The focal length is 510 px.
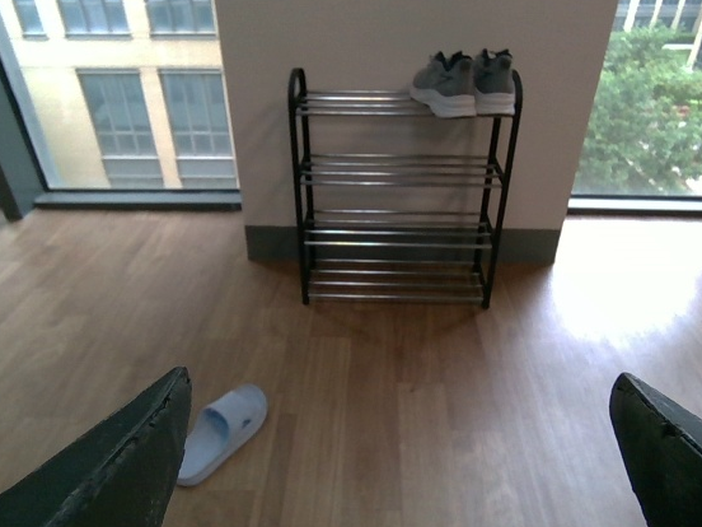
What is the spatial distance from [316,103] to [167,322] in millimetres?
622

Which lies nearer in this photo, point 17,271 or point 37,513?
point 37,513

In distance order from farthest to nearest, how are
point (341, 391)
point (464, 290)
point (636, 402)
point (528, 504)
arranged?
point (464, 290) → point (341, 391) → point (528, 504) → point (636, 402)

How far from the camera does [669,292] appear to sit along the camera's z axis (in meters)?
1.283

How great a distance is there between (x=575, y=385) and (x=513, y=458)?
239 mm

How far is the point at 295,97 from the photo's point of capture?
1115 millimetres

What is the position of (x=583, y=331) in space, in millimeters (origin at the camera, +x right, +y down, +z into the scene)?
(536, 157, 1153)

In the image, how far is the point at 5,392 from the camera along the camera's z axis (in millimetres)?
1027

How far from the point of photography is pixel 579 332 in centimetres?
114.9

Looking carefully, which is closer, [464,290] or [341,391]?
[341,391]

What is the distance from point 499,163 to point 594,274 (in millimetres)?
413

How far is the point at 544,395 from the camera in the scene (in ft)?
3.243

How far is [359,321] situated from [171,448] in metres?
1.107

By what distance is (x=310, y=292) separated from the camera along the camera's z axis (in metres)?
1.292

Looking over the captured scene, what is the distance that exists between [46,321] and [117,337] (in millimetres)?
214

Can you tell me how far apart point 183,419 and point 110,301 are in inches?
52.34

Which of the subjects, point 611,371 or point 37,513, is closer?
point 37,513

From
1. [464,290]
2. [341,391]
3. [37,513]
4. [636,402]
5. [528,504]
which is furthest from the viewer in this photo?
[464,290]

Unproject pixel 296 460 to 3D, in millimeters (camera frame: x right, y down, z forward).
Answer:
(-94, 342, 875)

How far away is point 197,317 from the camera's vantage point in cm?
121.8

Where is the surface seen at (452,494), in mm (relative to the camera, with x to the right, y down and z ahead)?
(166, 380, 821)

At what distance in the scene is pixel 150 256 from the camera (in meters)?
1.480

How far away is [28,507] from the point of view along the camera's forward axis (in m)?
0.064
